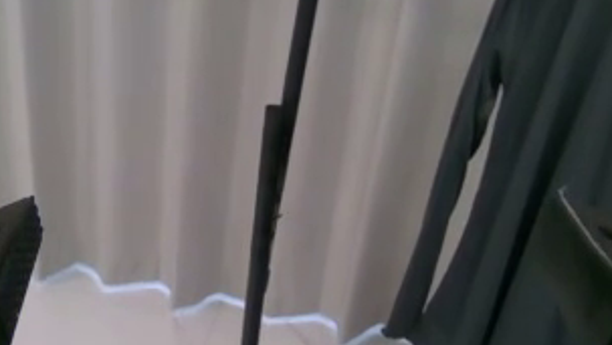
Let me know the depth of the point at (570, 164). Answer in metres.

I'd say 0.788 m.

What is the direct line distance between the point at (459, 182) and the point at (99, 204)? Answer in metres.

My estimate is 0.952 m.

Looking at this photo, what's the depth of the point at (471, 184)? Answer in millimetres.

958 mm.

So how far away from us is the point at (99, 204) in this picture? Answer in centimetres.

I'd estimate 155.9 cm.

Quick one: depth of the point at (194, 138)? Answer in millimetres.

It's roughly 1460 mm from the lens.

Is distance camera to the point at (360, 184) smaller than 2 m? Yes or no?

Yes.

